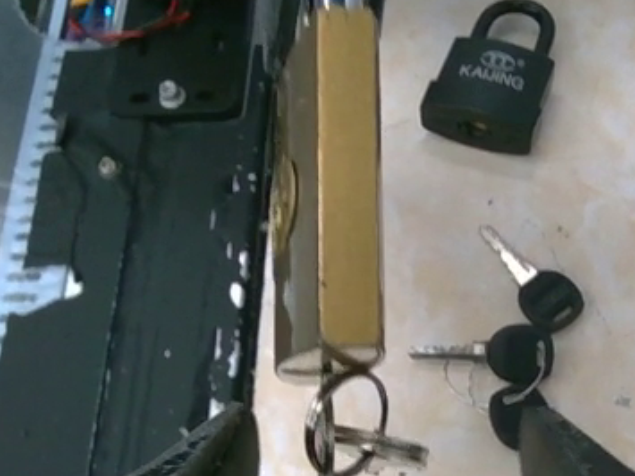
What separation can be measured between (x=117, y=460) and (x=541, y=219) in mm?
224

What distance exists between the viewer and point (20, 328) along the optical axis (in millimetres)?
384

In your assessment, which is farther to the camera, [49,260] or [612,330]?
[49,260]

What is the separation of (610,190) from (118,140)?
250 mm

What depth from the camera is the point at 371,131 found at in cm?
11.1

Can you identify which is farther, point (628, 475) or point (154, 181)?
point (154, 181)

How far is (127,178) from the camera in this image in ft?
1.348

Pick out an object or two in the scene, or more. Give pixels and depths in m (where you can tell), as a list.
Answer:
- ring [353, 426]
- black padlock [491, 74]: 0.373 m

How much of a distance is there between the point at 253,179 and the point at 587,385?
193 millimetres

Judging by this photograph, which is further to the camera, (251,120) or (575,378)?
(251,120)

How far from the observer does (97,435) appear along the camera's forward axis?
0.355 meters

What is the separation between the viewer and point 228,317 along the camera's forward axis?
37.1 centimetres

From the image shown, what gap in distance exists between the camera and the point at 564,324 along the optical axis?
0.336 meters

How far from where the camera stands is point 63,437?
1.169 ft

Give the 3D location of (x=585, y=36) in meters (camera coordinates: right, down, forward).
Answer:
(0.142, -0.106, 0.404)

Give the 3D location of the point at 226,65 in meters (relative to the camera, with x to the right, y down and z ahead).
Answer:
(-0.046, -0.090, 0.427)

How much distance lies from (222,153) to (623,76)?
209mm

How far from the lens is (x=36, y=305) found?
0.388 metres
